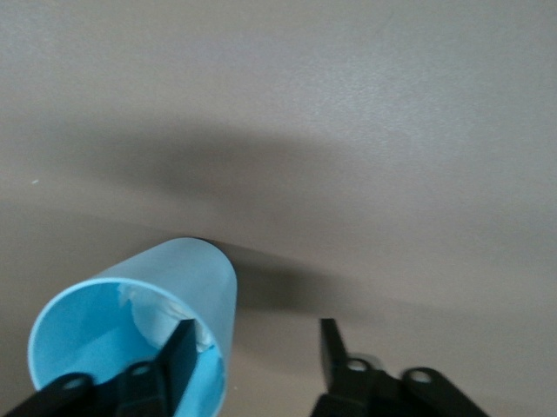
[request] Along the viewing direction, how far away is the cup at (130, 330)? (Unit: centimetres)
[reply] 18
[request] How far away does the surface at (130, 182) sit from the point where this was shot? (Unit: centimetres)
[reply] 19
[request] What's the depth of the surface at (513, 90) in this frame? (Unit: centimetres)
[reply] 17
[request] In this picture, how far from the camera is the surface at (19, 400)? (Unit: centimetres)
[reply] 23
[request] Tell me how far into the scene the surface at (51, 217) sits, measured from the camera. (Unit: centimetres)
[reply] 20
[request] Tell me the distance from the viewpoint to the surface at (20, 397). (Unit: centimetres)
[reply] 23
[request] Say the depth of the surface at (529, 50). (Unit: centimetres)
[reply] 16
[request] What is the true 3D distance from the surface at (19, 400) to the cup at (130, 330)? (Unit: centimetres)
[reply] 13
